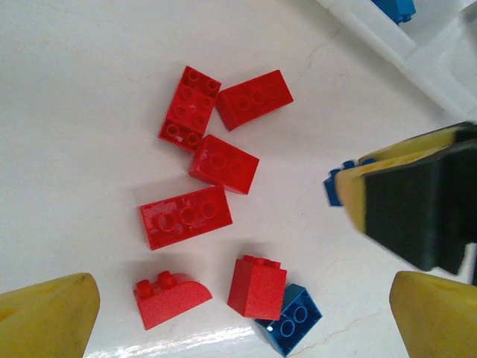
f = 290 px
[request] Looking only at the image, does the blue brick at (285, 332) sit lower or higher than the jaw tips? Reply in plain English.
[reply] In the image, the blue brick at (285, 332) appears lower than the jaw tips.
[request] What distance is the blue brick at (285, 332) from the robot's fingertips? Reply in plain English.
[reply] The distance separating the blue brick at (285, 332) from the fingertips is 174 millimeters.
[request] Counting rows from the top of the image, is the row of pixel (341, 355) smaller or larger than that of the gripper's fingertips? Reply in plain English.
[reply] The row number is larger for pixel (341, 355).
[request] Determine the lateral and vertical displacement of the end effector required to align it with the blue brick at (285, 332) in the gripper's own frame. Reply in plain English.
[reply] To center the blue brick at (285, 332) on the tool axis, the gripper moves 36 millimeters to the right and 144 millimeters down.
